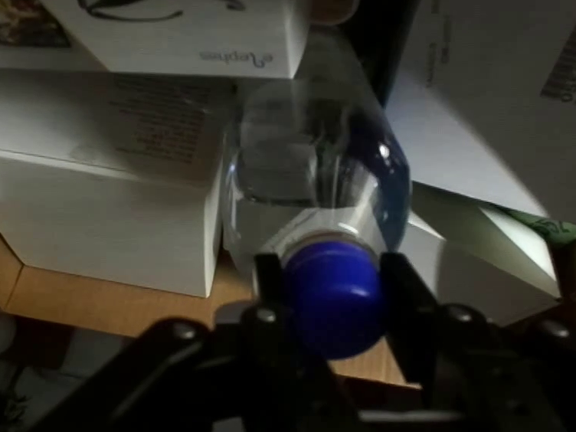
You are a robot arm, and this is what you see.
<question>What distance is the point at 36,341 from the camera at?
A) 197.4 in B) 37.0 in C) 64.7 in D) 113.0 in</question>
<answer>D)</answer>
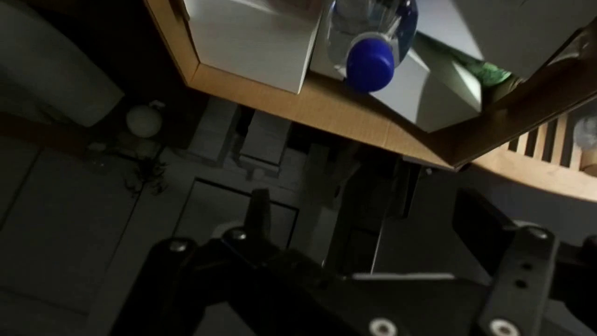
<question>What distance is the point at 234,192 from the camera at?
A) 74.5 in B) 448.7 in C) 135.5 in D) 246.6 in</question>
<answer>C)</answer>
